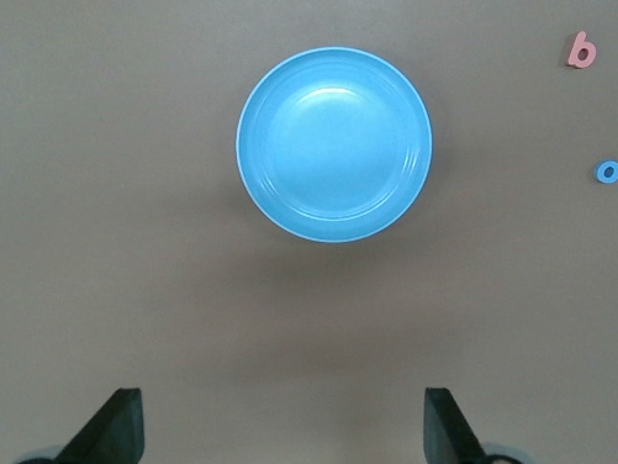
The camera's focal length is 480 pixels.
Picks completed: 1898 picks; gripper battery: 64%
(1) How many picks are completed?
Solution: 1898 picks
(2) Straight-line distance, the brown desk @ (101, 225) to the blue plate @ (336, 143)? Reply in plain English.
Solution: Roughly 275 millimetres in a straight line.
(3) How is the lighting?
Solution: Soft, with faint shadows
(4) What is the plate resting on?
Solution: The plate is on a plain grey-brown surface.
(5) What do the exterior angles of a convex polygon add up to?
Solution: Taking one at each vertex, they add up to 360 degrees.
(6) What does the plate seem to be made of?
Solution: It seems to be made of shiny plastic.
